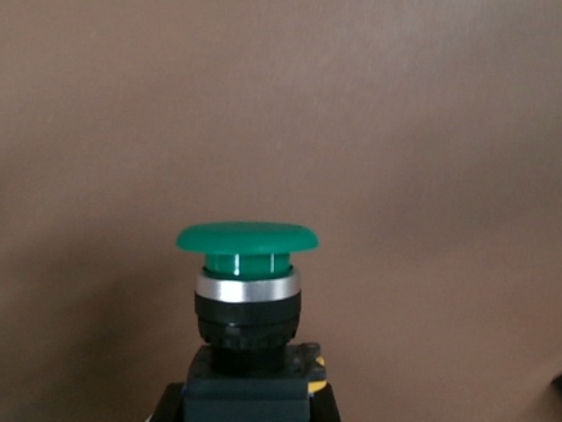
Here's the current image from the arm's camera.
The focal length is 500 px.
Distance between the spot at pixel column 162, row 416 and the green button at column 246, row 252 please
about 0.053 metres

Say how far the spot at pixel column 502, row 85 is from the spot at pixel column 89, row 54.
about 0.262 metres

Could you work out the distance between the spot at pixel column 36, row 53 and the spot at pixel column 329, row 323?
about 0.250 metres

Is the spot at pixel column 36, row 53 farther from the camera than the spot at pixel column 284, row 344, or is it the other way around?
the spot at pixel column 36, row 53

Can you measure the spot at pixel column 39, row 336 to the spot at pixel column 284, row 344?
about 0.248 metres

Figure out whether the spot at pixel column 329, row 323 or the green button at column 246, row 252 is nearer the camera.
the green button at column 246, row 252

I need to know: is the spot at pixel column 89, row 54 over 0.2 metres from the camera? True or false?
true

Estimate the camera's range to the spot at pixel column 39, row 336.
about 0.319 metres

